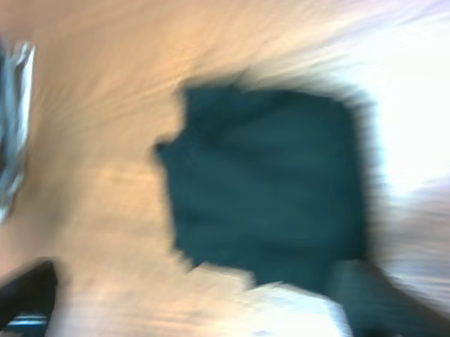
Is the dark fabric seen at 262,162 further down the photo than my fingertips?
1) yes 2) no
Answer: 2) no
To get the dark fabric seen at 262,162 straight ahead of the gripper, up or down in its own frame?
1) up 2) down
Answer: 2) down
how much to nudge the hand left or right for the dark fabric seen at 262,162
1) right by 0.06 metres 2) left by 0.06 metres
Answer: 1) right by 0.06 metres
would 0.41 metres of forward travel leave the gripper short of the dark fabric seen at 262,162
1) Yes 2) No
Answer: 2) No
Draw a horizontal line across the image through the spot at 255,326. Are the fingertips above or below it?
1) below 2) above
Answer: 2) above
